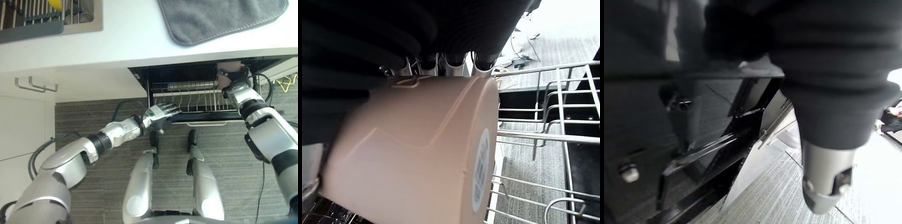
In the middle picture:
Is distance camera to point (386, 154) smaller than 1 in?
No
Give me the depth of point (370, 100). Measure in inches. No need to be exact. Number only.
3
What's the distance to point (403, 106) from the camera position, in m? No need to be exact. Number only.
0.07
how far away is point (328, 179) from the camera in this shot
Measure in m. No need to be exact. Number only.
0.06
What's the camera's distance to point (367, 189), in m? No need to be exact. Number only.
0.06
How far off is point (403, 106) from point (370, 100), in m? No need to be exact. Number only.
0.02
